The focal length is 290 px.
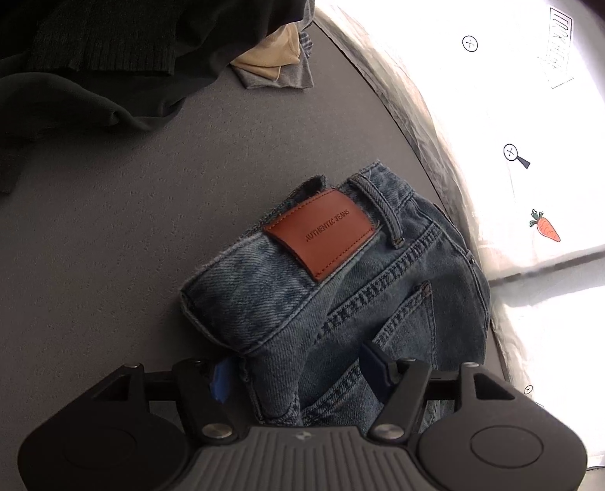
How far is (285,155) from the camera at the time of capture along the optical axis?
241 mm

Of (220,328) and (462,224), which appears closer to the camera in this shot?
(220,328)

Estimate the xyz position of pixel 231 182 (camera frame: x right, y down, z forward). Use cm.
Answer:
(-5.0, -4.5, 19.6)

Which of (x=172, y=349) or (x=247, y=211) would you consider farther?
(x=247, y=211)

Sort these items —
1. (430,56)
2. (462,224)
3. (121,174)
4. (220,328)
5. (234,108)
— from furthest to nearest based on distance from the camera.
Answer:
(462,224)
(430,56)
(234,108)
(121,174)
(220,328)

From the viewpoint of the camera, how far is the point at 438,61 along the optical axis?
38.0cm

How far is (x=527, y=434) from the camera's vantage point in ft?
0.138

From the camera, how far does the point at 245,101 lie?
9.16 inches

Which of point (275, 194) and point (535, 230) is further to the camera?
point (535, 230)

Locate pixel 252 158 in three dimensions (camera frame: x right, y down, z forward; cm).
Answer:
(-3.9, -6.8, 21.6)

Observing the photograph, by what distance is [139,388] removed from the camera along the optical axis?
0.235 ft

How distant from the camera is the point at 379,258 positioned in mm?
182

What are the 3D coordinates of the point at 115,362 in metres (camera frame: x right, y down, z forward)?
(-0.095, 0.056, 0.114)

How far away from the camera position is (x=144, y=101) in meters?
0.154

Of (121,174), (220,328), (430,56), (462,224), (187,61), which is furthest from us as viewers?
(462,224)

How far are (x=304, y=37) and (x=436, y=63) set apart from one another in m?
0.250

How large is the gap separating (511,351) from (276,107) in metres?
0.674

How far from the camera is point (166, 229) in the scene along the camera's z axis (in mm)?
156

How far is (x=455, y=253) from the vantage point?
0.209 m

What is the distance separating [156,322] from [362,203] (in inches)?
5.74

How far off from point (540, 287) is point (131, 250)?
618 millimetres

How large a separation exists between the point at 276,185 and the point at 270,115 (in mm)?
79

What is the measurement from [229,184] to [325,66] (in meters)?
0.291
